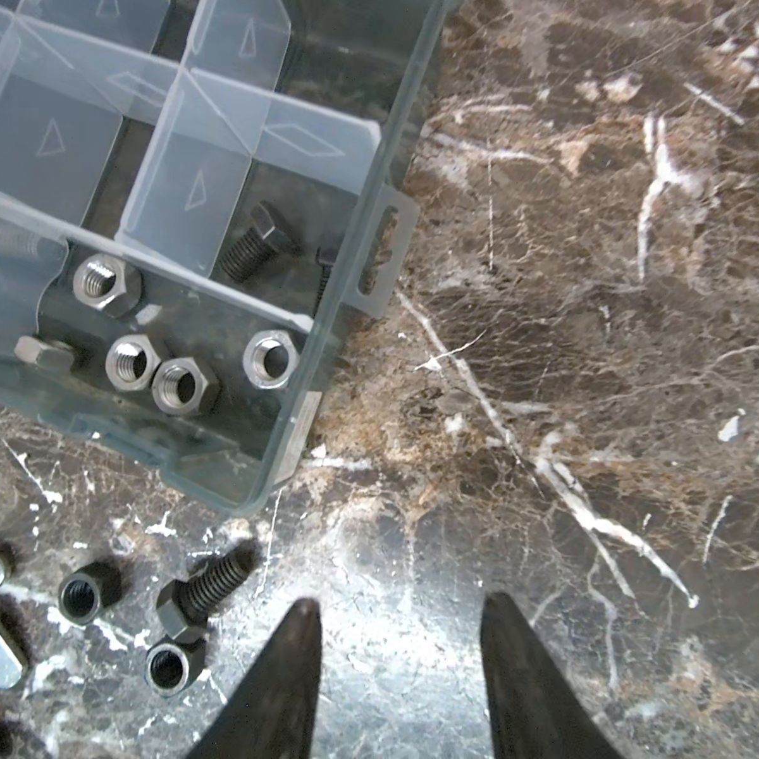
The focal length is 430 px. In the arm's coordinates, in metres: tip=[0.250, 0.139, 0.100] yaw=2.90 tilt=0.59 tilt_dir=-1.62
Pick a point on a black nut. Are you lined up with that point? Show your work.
Black nut: at (88, 591)
Where the gripper would land: (424, 525)
Offset right in the picture ≈ -0.152 m
Offset up in the picture ≈ -0.030 m
Picture right, in the arm's axes = (cos(yaw), sin(yaw)) = (cos(2.90), sin(2.90)) = (-0.971, 0.239)
Picture up, in the arm's axes = (-sin(yaw), cos(yaw)) = (-0.239, -0.971)
Move = offset right × picture right + offset up × picture up = -0.152 × (-0.971, 0.239) + (-0.030) × (-0.239, -0.971) = (0.155, -0.007) m
Target = tip + move = (0.250, 0.139) + (0.155, -0.007) = (0.405, 0.132) m
Length of the move = √(0.155² + (-0.007)²) = 0.155 m
Lined up (within 0.02 m)? 0.155 ≥ 0.02, so no
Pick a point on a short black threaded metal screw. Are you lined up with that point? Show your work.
Short black threaded metal screw: at (223, 575)
Where the gripper would land: (424, 525)
Offset right in the picture ≈ -0.084 m
Offset up in the picture ≈ -0.019 m
Picture right, in the arm's axes = (cos(yaw), sin(yaw)) = (cos(2.90), sin(2.90)) = (-0.971, 0.239)
Picture up, in the arm's axes = (-sin(yaw), cos(yaw)) = (-0.239, -0.971)
Move = offset right × picture right + offset up × picture up = -0.084 × (-0.971, 0.239) + (-0.019) × (-0.239, -0.971) = (0.086, -0.002) m
Target = tip + move = (0.250, 0.139) + (0.086, -0.002) = (0.336, 0.137) m
Length of the move = √(0.086² + (-0.002)²) = 0.086 m
Lined up (within 0.02 m)? 0.086 ≥ 0.02, so no
